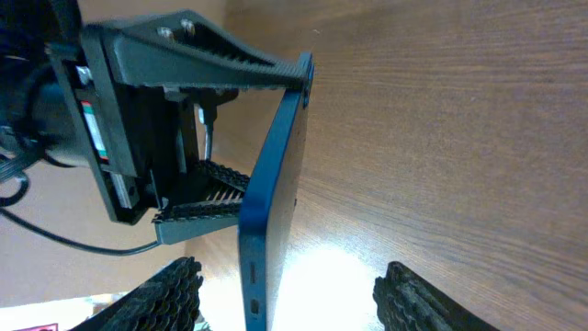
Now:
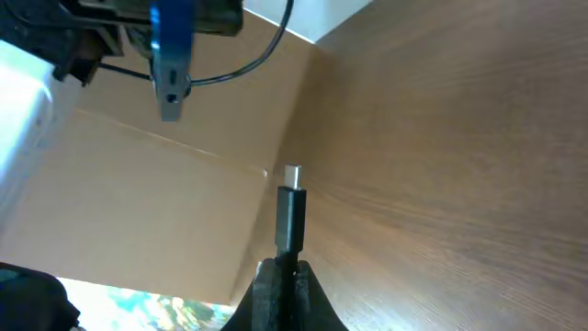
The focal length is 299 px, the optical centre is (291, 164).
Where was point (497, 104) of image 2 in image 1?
[457, 107]
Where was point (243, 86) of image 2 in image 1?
hidden
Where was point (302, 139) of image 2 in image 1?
[237, 109]
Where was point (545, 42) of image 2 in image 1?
[502, 49]
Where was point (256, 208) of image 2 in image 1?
hidden
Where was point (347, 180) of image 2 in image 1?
[301, 165]
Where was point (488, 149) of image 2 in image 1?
[449, 153]
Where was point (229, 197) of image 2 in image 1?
hidden
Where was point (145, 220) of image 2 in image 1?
[66, 224]
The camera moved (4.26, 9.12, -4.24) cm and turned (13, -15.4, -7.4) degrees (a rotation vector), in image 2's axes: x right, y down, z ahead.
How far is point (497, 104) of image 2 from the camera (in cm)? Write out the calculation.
Same point in image 1: (457, 107)
Lens distortion: small
Corrected for the turn = (457, 107) rotated by (-13, 15.4, 7.4) degrees = (584, 203)
Disparity in y = 203 − 104 = 99 px
Pixels from centre = 203 − 164 = 39 px
Depth = (focal length × move down − pixels from centre × move ahead) / disparity = (299 × 9.12 − 39 × (-4.24)) / 99 = (2726.88 − (-165.36)) / 99 = 2892.24 / 99 = 29.2 cm
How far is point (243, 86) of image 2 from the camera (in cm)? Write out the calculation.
Same point in image 1: hidden, so can't triangulate
Estimated depth ≈ 82.1 cm
